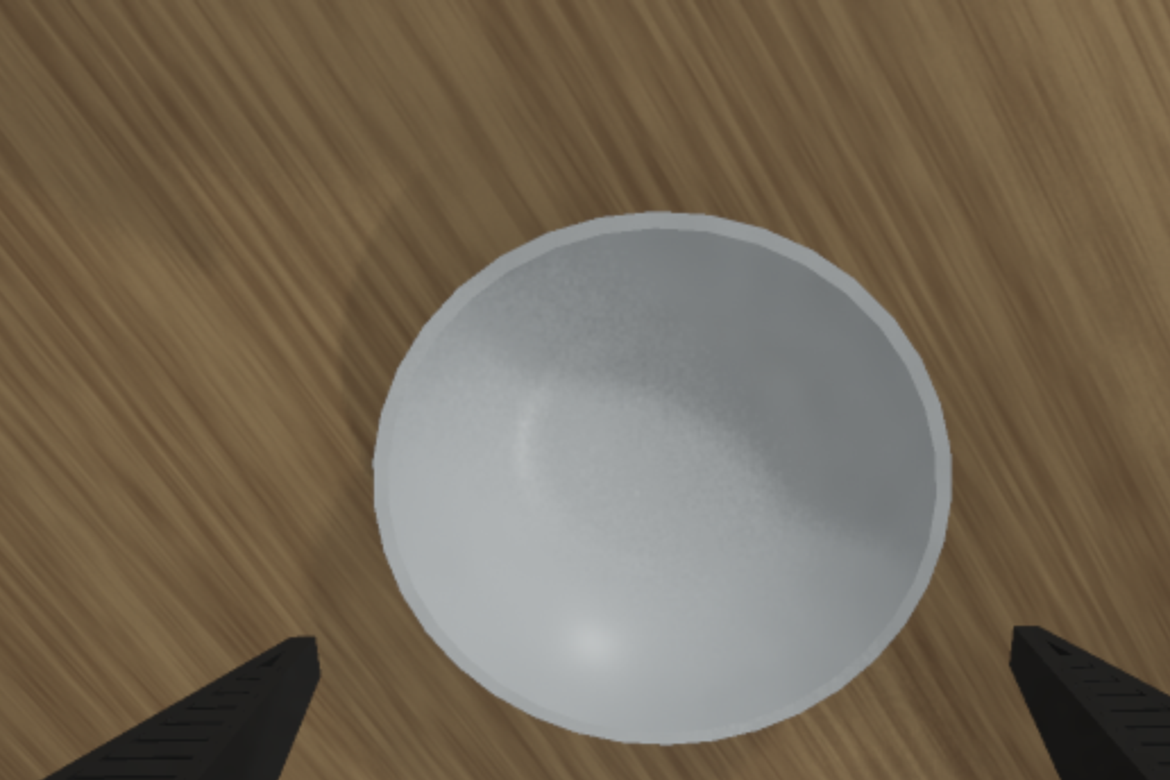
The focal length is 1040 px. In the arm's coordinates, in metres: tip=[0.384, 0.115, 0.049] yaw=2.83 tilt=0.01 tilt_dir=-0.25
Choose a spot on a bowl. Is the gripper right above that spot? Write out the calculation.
Bowl: at (663, 477)
Spot straight below the gripper: (665, 462)
Gap right in the image ~ 0.000 m
Gap up in the image ~ -0.003 m
Image right, in the arm's axes = (cos(yaw), sin(yaw)) = (cos(2.83), sin(2.83)) = (-0.952, 0.307)
Image up, in the arm's axes = (-sin(yaw), cos(yaw)) = (-0.307, -0.952)
Move = gap right * image right + gap up * image up = 0.000 * (-0.952, 0.307) + (-0.003) * (-0.307, -0.952) = (0.001, 0.003) m
Target = tip + move = (0.384, 0.115) + (0.001, 0.003) = (0.385, 0.118) m
Length of the move = sqrt(0.001**2 + 0.003**2) = 0.003 m
Lined up (within 0.02 m)? 0.003 < 0.02, so yes
